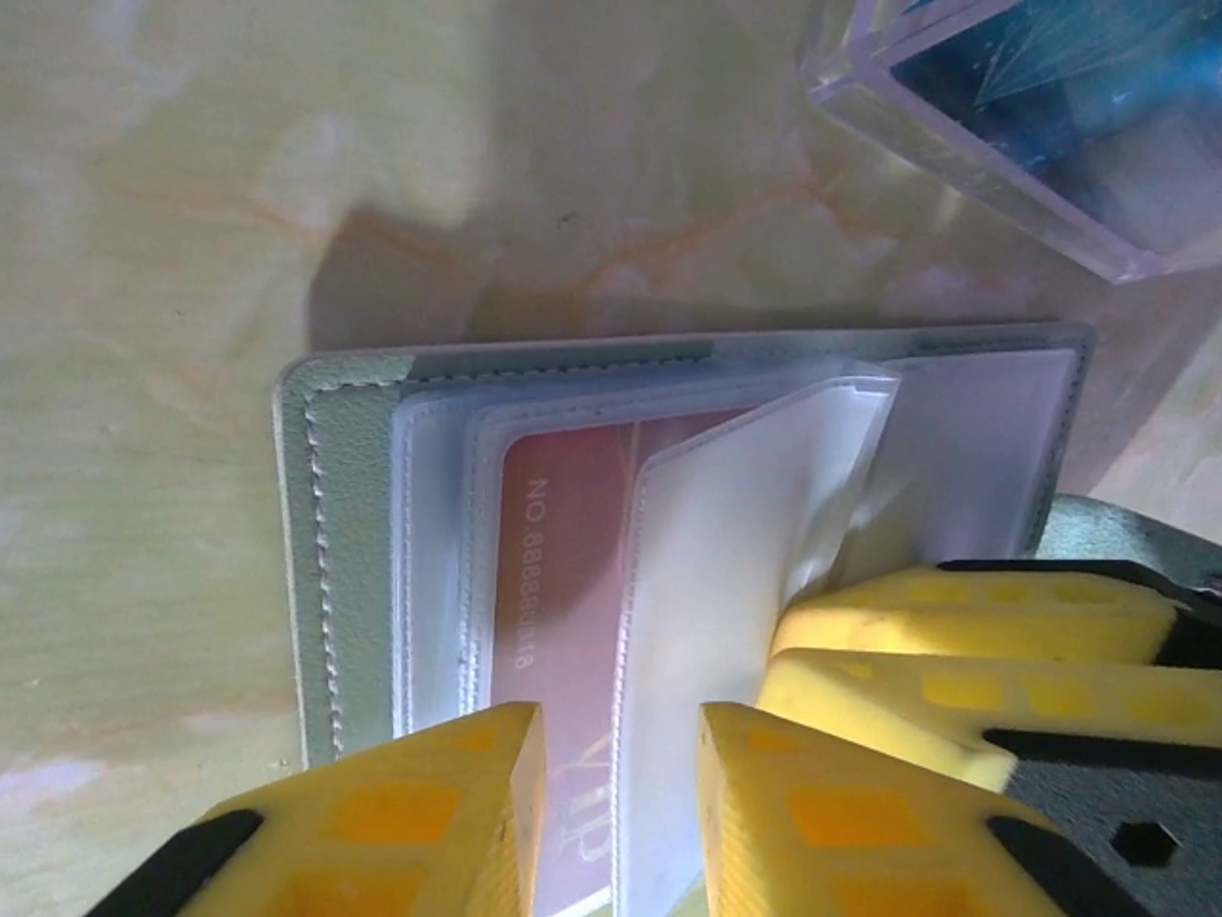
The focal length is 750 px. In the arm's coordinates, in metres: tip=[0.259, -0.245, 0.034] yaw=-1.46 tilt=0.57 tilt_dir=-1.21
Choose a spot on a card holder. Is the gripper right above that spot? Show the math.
Card holder: at (344, 554)
Going straight down, the gripper lands at: (572, 642)
Offset right in the picture ≈ -0.027 m
Offset up in the picture ≈ 0.017 m
Picture right, in the arm's axes = (cos(yaw), sin(yaw)) = (cos(-1.46), sin(-1.46)) = (0.111, -0.994)
Picture up, in the arm's axes = (-sin(yaw), cos(yaw)) = (0.994, 0.111)
Move = offset right × picture right + offset up × picture up = -0.027 × (0.111, -0.994) + 0.017 × (0.994, 0.111) = (0.014, 0.029) m
Target = tip + move = (0.259, -0.245) + (0.014, 0.029) = (0.273, -0.216) m
Length of the move = √(0.014² + 0.029²) = 0.032 m
Lined up (within 0.02 m)? 0.032 ≥ 0.02, so no
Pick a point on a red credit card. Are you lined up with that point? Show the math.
Red credit card: at (564, 574)
Going straight down, the gripper lands at: (572, 642)
Offset right in the picture ≈ -0.002 m
Offset up in the picture ≈ 0.012 m
Picture right, in the arm's axes = (cos(yaw), sin(yaw)) = (cos(-1.46), sin(-1.46)) = (0.111, -0.994)
Picture up, in the arm's axes = (-sin(yaw), cos(yaw)) = (0.994, 0.111)
Move = offset right × picture right + offset up × picture up = -0.002 × (0.111, -0.994) + 0.012 × (0.994, 0.111) = (0.012, 0.003) m
Target = tip + move = (0.259, -0.245) + (0.012, 0.003) = (0.271, -0.242) m
Length of the move = √(0.012² + 0.003²) = 0.012 m
Lined up (within 0.02 m)? 0.012 < 0.02, so yes
